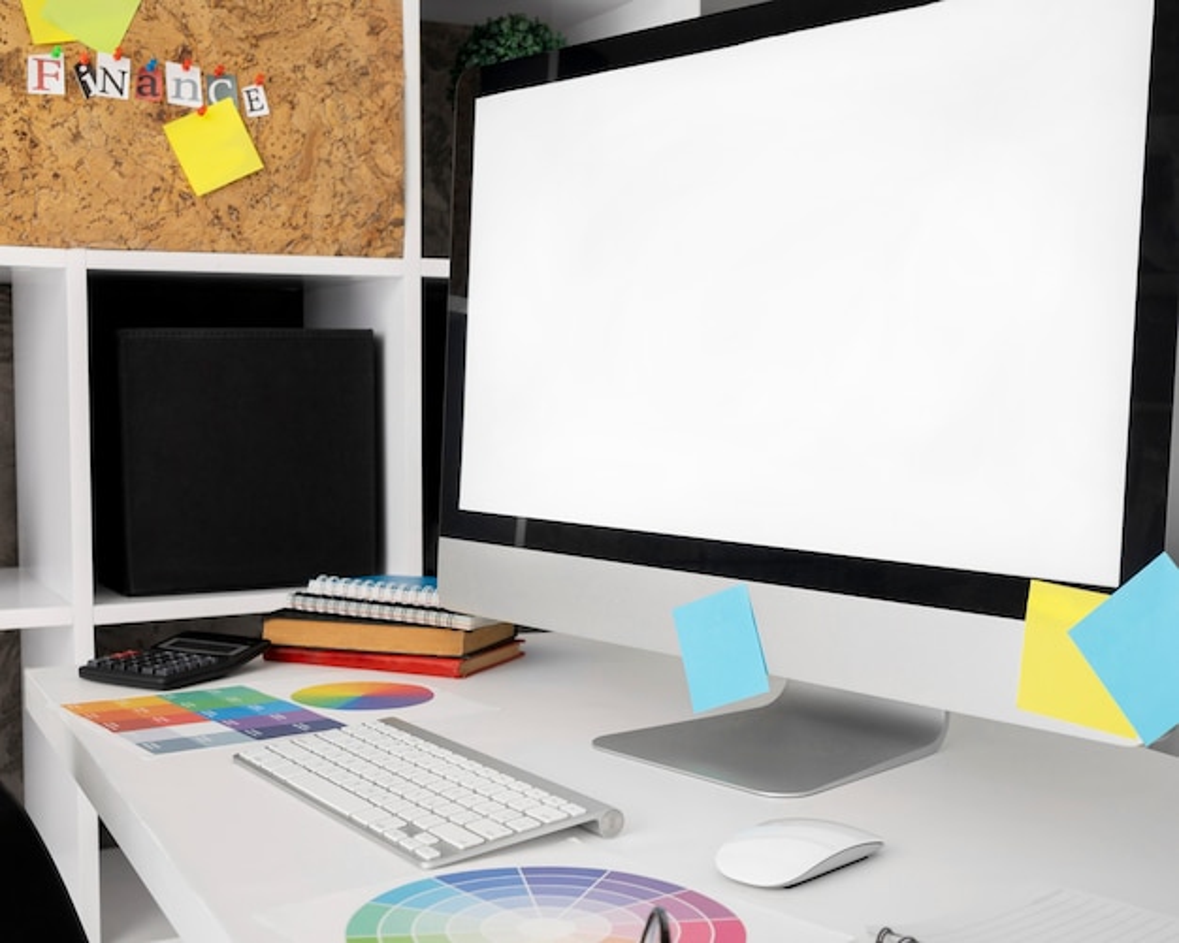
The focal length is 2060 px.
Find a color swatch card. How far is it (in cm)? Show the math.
Location: (200, 718)
Edges: (64, 706), (341, 725)
Span in pixels = sqrt((341 - 64)**2 + (725 - 706)**2) = 278 px
True span ~ 21.9 cm
Depth = focal length * true span / span in pixels = 2060 * 21.9 / 278 = 162.3 cm
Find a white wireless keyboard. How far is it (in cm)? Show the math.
Location: (422, 789)
Edges: (234, 755), (618, 831)
Span in pixels = sqrt((618 - 234)**2 + (831 - 755)**2) = 391 px
True span ~ 26.8 cm
Depth = focal length * true span / span in pixels = 2060 * 26.8 / 391 = 141.2 cm
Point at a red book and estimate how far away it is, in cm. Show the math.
Location: (402, 659)
Edges: (262, 655), (520, 655)
Span in pixels = 520 - 262 = 258 px
True span ~ 22.6 cm
Depth = focal length * true span / span in pixels = 2060 * 22.6 / 258 = 180.4 cm
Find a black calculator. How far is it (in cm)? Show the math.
Location: (176, 661)
Edges: (78, 672), (268, 644)
Span in pixels = sqrt((268 - 78)**2 + (672 - 644)**2) = 192 px
True span ~ 16.4 cm
Depth = focal length * true span / span in pixels = 2060 * 16.4 / 192 = 176.0 cm
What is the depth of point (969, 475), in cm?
137.2
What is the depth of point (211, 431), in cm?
204.9
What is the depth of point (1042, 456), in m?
1.338
